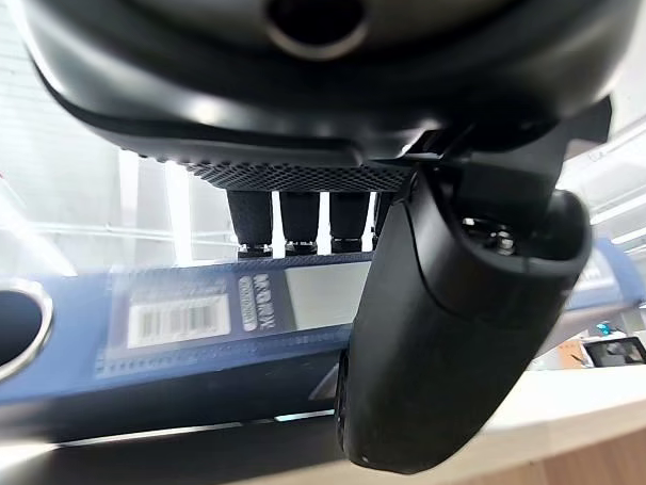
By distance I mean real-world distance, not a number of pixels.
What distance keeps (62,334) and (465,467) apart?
151 mm

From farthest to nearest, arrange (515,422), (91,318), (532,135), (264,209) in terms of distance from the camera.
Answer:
(515,422)
(264,209)
(91,318)
(532,135)

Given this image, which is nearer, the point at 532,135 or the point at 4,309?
the point at 532,135

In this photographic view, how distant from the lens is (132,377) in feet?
0.312

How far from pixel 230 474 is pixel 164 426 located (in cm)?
4.3

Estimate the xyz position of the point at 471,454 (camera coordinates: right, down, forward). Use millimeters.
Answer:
(66, 94, 139)

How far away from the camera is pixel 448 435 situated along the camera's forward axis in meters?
0.073

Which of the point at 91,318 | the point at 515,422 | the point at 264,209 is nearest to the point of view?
the point at 91,318

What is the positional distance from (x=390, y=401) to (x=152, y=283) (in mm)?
81

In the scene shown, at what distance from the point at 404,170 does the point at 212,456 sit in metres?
0.119

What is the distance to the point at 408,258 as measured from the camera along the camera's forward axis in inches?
2.36

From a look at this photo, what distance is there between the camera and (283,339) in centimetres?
10.1

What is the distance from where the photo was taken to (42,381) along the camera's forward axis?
0.308 ft

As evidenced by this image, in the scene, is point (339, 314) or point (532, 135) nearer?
point (532, 135)

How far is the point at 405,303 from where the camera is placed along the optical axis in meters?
0.061

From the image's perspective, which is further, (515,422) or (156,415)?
(515,422)

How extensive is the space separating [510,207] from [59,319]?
124 millimetres

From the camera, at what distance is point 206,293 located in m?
0.106

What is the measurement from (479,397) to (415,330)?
0.020 meters

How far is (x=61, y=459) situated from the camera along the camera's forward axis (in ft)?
0.390

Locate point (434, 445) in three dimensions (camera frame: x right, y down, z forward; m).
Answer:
(0.027, 0.049, 0.077)

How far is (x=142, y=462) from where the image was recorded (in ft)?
0.376

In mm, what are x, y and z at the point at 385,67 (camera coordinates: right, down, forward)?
(9, -26, 49)
